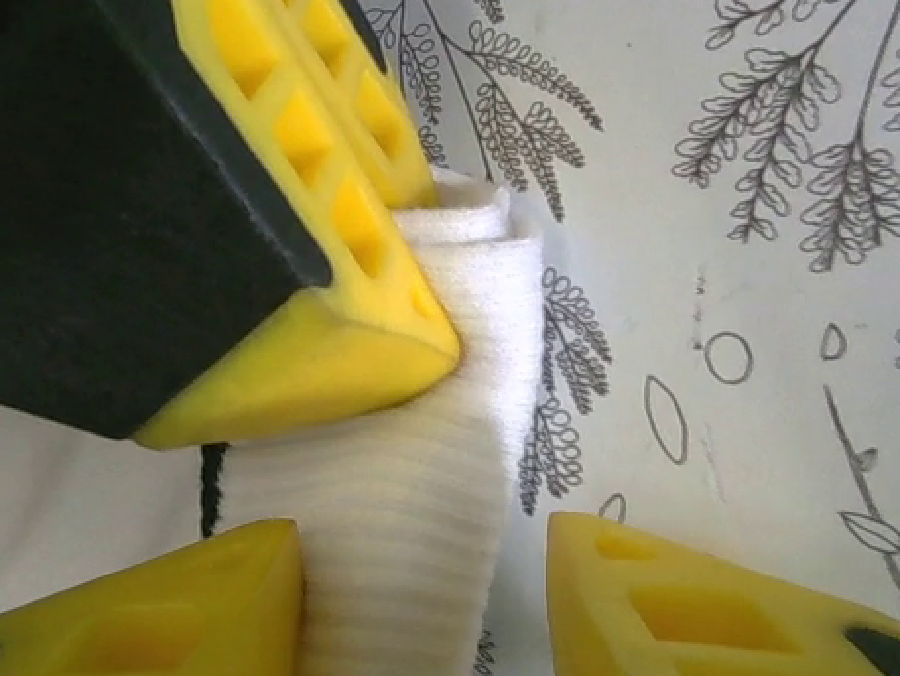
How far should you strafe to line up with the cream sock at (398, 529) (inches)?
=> left by 0.1 in
